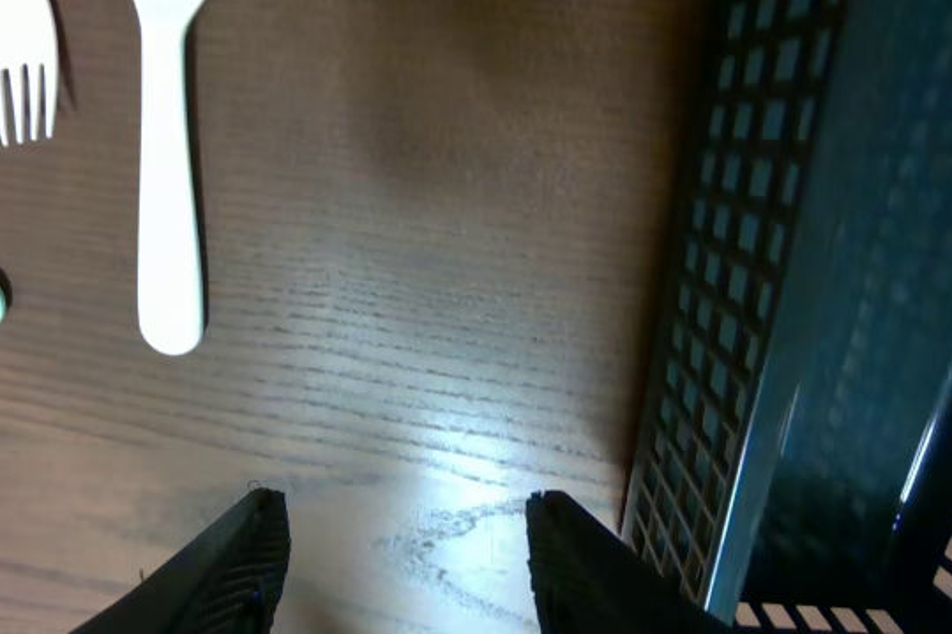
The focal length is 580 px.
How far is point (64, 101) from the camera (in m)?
0.180
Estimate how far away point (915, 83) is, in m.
0.164
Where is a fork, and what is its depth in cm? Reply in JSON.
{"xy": [25, 39], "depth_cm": 17.1}
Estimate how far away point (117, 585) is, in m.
0.244
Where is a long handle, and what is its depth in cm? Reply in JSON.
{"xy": [170, 278], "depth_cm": 19.2}
